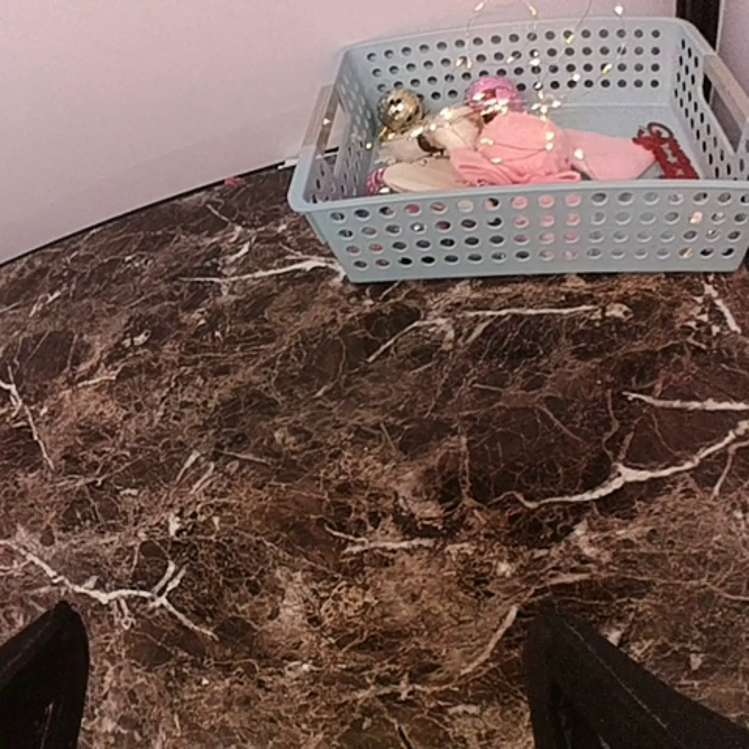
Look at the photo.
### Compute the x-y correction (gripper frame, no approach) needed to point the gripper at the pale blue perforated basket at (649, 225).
right by 7.6in; up by 2.2in

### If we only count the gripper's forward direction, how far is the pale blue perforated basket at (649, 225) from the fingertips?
7.8in

